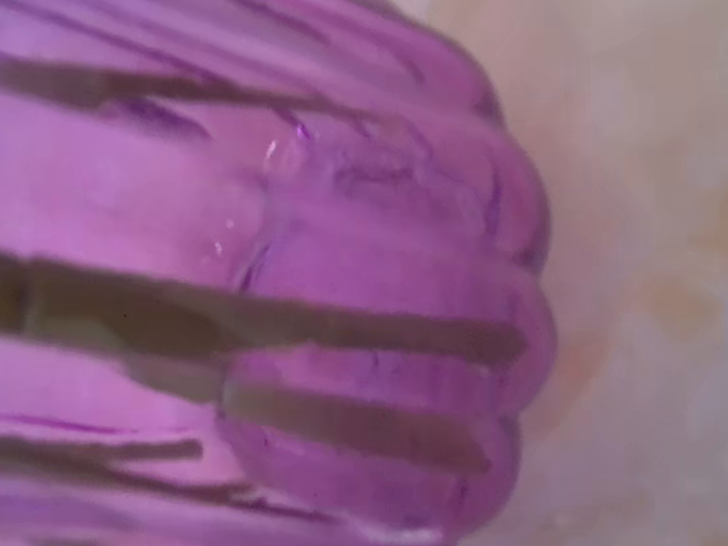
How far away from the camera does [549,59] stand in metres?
0.124

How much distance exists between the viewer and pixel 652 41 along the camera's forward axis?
0.375ft

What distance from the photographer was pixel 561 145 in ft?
0.392

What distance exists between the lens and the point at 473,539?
113 millimetres

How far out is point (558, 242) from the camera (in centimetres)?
11.6

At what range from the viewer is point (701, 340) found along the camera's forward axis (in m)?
0.100

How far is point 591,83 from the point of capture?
0.119 meters

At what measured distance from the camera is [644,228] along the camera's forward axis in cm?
10.8

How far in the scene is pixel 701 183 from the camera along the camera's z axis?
0.105 metres
